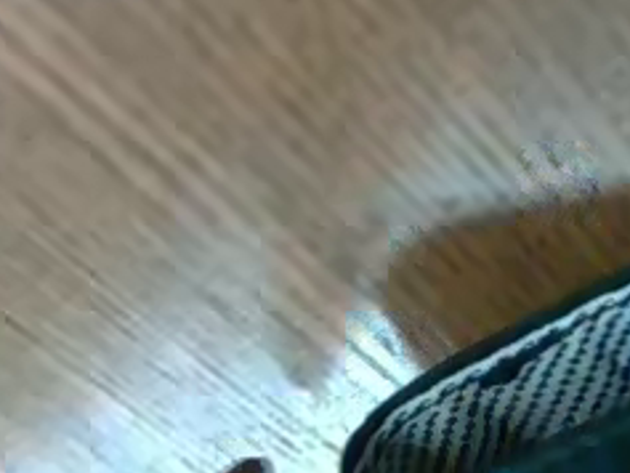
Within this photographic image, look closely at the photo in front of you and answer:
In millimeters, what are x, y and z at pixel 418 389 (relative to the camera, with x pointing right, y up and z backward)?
(12, -17, -97)

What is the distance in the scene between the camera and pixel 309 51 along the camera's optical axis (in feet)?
0.263

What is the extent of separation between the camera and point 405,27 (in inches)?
3.01

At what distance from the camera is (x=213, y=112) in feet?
0.283

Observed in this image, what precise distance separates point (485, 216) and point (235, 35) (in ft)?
0.096

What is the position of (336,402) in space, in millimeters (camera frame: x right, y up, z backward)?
(3, -20, -105)

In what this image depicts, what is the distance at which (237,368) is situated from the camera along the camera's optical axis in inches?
4.15

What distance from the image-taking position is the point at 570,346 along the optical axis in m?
0.088

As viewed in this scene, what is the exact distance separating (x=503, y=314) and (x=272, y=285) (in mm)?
25

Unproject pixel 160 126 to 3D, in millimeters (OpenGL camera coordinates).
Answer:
(-14, 11, -89)

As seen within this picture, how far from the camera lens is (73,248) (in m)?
0.100

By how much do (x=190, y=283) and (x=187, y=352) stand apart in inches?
0.40

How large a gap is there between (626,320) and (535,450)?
0.062 feet

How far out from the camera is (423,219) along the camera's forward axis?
0.088m

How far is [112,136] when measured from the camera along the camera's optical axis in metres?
0.090

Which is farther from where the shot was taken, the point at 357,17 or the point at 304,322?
the point at 304,322

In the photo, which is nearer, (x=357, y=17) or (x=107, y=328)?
(x=357, y=17)

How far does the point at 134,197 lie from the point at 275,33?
25mm

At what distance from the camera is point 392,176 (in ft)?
0.280

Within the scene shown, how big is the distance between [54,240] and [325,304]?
0.029 metres

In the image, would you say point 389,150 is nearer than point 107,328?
Yes
